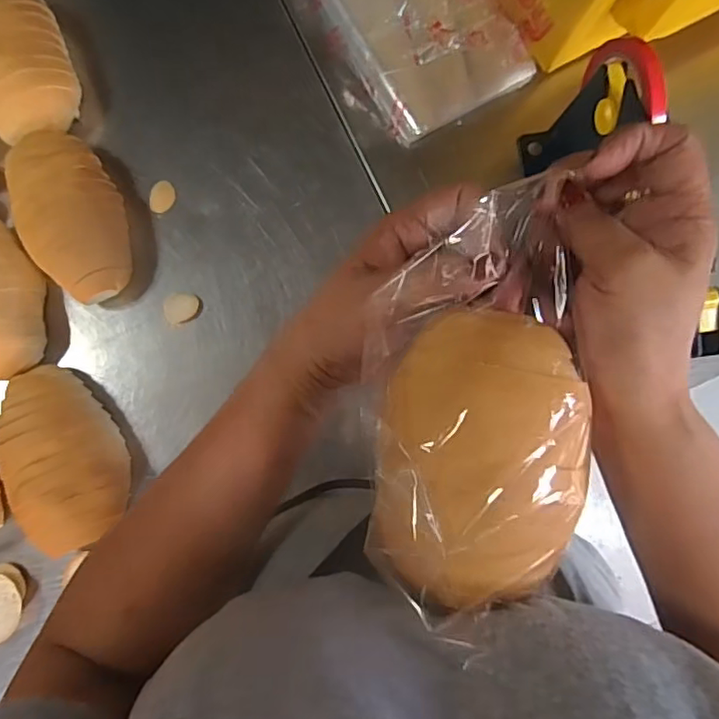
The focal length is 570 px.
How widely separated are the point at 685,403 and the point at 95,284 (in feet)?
1.38

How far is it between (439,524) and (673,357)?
11.8 cm

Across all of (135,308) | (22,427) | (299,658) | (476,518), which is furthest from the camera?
(135,308)

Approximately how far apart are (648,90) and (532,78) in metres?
0.16

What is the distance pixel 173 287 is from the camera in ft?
1.61

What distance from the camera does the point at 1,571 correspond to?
1.475 feet

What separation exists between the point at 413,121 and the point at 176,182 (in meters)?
0.22

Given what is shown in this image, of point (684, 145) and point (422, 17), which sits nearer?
point (684, 145)

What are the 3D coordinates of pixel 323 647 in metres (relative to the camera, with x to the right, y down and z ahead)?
(-0.016, 0.106, 0.214)

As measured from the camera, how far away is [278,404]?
0.955 ft

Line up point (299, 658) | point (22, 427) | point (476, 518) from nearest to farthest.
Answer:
point (299, 658)
point (476, 518)
point (22, 427)

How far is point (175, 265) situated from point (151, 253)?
0.080 feet

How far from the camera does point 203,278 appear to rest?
1.621 feet

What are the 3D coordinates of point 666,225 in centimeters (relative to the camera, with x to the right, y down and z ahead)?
(12.5, -5.7, 25.2)

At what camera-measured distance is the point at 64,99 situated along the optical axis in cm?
46.1

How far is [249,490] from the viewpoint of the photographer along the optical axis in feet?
0.96

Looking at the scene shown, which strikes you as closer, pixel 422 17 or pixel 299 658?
pixel 299 658

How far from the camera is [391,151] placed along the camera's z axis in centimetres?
51.5

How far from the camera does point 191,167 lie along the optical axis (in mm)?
496

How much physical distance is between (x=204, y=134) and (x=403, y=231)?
0.31m

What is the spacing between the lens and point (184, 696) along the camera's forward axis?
0.20 metres

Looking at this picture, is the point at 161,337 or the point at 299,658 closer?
the point at 299,658

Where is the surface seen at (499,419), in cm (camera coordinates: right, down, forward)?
(5.2, 2.3, 23.1)
